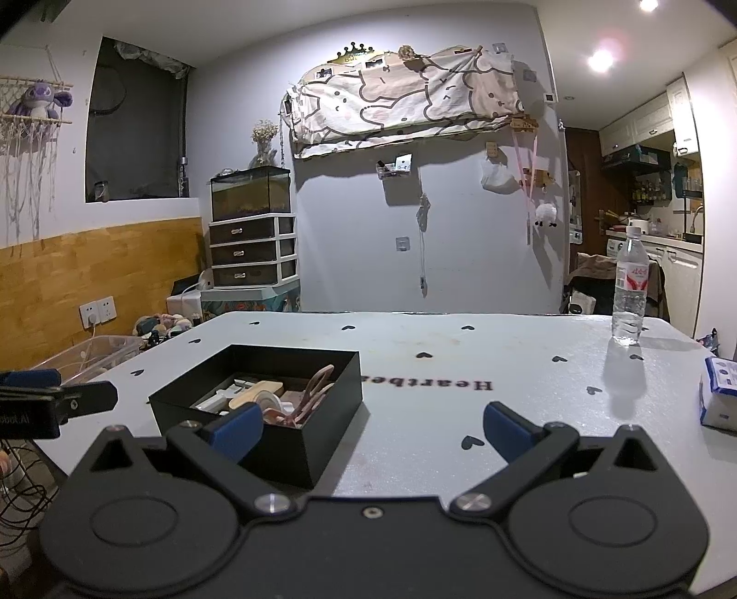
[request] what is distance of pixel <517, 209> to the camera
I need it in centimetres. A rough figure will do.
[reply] 119 centimetres
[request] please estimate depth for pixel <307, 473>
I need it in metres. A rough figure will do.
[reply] 0.27 metres
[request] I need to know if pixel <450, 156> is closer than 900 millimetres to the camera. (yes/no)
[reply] No
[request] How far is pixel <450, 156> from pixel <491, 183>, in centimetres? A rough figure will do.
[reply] 19 centimetres
